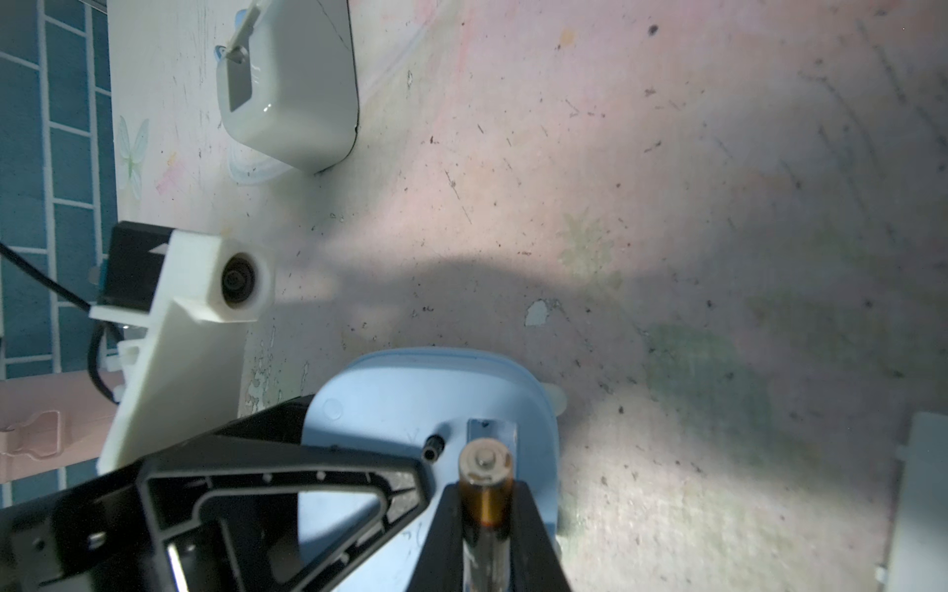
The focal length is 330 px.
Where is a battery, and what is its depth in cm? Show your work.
Location: (485, 463)
Edges: (463, 514), (509, 515)
Span in the image = sqrt((509 - 463)^2 + (515 - 514)^2) = 46 px
True span ≈ 1.1 cm
Depth = focal length * true span / span in the image = 330 * 1.1 / 46 = 7.9 cm
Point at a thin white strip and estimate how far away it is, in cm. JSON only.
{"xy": [84, 134], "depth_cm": 44.6}
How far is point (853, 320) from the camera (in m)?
0.098
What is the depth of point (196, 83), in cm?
30.0
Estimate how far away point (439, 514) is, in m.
0.081
